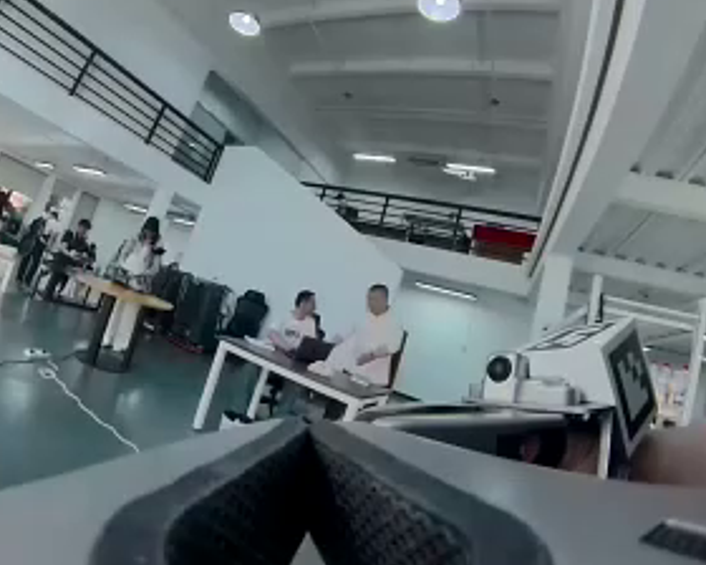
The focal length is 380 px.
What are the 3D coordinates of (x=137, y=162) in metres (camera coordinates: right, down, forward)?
(-3.443, -1.883, 5.321)

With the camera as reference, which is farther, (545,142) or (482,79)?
(545,142)

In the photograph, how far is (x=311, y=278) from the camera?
5.635 meters

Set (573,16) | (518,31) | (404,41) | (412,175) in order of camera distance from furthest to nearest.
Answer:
(412,175) > (404,41) > (518,31) > (573,16)

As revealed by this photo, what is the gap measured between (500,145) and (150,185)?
24.555 ft

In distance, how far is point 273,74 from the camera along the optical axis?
7341 millimetres

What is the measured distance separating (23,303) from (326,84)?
6981 millimetres

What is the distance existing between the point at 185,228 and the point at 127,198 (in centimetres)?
135.4

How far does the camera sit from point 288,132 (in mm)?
8430

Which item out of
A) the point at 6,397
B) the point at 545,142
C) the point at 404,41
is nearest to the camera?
the point at 6,397

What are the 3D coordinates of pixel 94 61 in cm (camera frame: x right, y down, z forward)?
(-365.4, -310.9, 414.4)

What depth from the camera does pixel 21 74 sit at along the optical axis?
3.290m

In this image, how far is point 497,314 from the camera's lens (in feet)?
21.674

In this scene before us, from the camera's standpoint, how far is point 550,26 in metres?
4.917

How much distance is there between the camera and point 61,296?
5124 millimetres

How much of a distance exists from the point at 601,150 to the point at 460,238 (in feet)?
16.308

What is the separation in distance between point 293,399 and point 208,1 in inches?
262.44

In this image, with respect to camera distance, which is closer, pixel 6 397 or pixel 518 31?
pixel 6 397

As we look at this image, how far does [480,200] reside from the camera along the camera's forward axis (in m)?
9.806

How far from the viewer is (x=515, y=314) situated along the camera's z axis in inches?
256.84

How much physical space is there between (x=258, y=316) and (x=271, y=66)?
5.365 metres

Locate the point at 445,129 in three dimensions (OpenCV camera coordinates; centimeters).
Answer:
(215.8, -343.4, 823.7)

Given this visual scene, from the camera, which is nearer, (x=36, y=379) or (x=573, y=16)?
(x=36, y=379)
